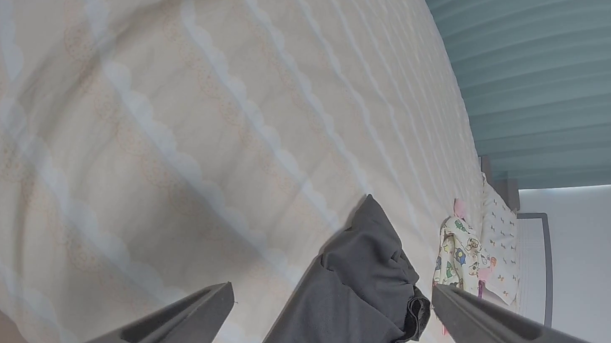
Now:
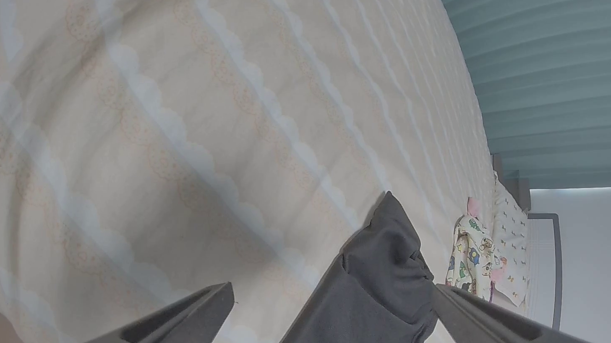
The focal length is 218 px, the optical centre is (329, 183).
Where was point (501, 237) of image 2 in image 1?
[490, 237]
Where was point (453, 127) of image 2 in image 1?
[438, 130]
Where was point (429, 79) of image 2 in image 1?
[413, 84]
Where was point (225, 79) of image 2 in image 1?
[211, 93]
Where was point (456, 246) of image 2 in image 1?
[443, 247]
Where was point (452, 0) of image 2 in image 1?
[440, 5]
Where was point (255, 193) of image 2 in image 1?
[240, 198]
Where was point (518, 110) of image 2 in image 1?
[506, 112]
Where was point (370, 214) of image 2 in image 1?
[351, 216]
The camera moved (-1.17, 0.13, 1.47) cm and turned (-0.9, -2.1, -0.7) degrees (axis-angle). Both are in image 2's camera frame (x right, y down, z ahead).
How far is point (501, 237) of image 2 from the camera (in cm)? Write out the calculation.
Match in image 1: (490, 237)
Lens distortion: too large to triangulate
Depth by eye ~ 95.3 cm
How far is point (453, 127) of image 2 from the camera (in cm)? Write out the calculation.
Match in image 1: (438, 130)
Lens distortion: too large to triangulate
Depth by eye ~ 56.7 cm
